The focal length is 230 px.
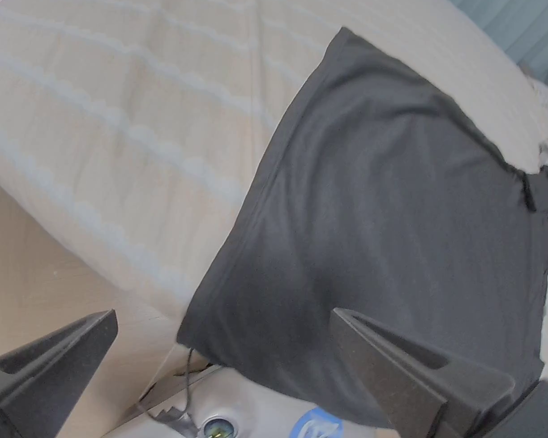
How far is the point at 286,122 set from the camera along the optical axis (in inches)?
7.64

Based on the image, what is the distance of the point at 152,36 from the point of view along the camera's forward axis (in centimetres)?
17.9

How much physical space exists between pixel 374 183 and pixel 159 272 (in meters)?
0.192

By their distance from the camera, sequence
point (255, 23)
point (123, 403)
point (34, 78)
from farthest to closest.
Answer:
1. point (123, 403)
2. point (255, 23)
3. point (34, 78)

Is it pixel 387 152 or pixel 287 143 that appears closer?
pixel 287 143

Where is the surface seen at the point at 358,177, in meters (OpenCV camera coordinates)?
(0.075, -0.035, 0.202)

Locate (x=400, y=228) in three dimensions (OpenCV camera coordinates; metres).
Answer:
(0.114, 0.010, 0.203)

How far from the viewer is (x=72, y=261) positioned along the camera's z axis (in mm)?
447

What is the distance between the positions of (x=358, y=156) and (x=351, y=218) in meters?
0.061

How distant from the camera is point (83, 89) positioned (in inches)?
5.74

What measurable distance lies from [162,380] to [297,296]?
1.583ft

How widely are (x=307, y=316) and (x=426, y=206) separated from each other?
0.537 feet

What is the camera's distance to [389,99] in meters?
0.245

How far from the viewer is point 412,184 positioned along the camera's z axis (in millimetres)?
222

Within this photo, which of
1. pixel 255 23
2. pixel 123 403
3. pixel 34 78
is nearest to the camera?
pixel 34 78

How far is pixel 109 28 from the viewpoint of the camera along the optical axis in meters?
0.168

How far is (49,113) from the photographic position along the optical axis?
13.2cm

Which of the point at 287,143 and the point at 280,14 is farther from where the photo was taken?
the point at 280,14

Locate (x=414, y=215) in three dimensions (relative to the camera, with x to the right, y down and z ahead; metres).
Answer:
(0.135, -0.001, 0.212)

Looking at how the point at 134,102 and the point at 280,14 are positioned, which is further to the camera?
the point at 280,14

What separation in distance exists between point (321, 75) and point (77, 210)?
266mm

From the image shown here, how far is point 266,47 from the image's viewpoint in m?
0.214

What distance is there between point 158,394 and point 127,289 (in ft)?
1.125
